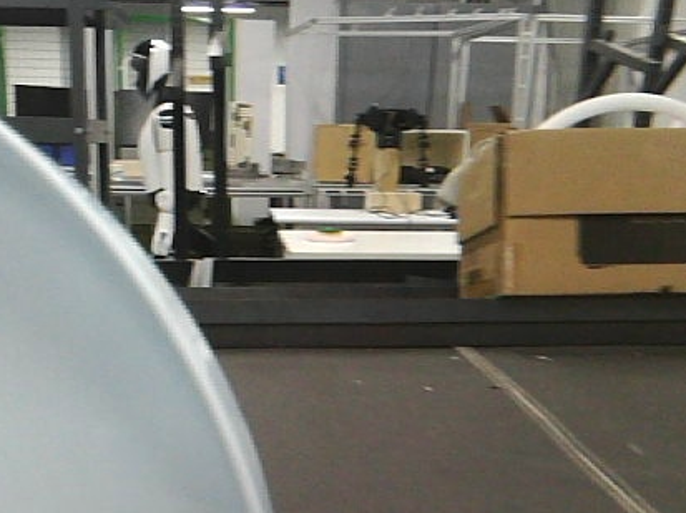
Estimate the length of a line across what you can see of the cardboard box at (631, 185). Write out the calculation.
Physical size ~ 27.4 cm
Edge pixels: (630, 127), (633, 290)
Size in pixels = sqrt((633 - 630)**2 + (290 - 127)**2) = 163 px
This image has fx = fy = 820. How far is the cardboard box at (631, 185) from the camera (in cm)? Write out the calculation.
Distance = focal length * physical size / size in pixels = 820 * 27.4 / 163 = 137.8 cm
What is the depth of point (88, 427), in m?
0.15
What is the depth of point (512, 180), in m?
1.37
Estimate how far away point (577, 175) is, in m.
1.34
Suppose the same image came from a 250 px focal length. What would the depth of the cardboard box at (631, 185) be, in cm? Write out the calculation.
Distance = focal length * physical size / size in pixels = 250 * 27.4 / 163 = 42.0 cm
